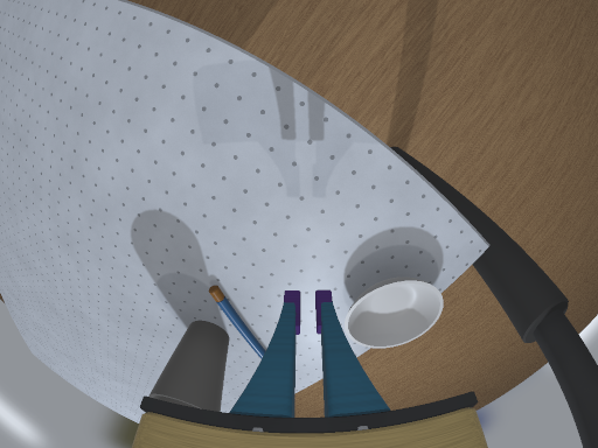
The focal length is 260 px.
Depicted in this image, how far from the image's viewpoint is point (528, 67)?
683 mm

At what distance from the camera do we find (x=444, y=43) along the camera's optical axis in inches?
28.25

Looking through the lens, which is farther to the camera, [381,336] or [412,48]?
[412,48]

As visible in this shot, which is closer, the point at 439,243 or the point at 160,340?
the point at 439,243

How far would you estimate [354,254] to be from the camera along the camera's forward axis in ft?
0.631

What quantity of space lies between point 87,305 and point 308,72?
0.937 m

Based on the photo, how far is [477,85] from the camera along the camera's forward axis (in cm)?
78.0

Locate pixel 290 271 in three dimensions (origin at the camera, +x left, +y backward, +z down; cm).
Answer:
(0.7, -20.2, 3.8)

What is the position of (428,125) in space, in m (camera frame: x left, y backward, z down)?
(-0.519, -0.890, -0.397)

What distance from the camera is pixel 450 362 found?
172.5 centimetres

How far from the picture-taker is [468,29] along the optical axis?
2.185 ft

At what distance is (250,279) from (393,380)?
227.1 cm

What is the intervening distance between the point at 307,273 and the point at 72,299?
1.125 feet

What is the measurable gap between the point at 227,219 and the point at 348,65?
882 millimetres

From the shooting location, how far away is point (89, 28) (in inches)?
4.22

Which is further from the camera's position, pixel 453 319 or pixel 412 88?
pixel 453 319

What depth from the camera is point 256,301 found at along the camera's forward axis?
0.222 m

